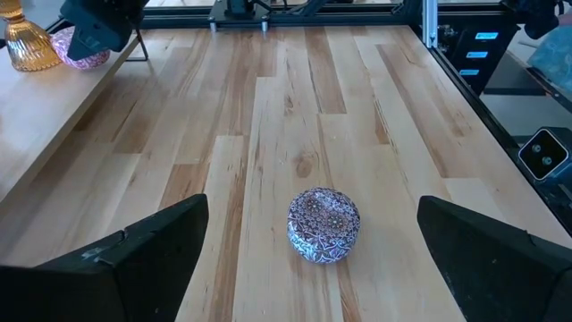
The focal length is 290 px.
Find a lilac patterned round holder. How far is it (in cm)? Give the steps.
Pixel: (323, 224)
Edges: (323, 188), (323, 263)
Size in the image = 263 - 188 = 75 px
Real size ~ 6.6 cm
Distance = focal length * real size / size in the image = 290 * 6.6 / 75 = 25.5 cm
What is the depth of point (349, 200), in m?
0.259
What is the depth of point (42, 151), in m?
0.295
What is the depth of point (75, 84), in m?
0.384
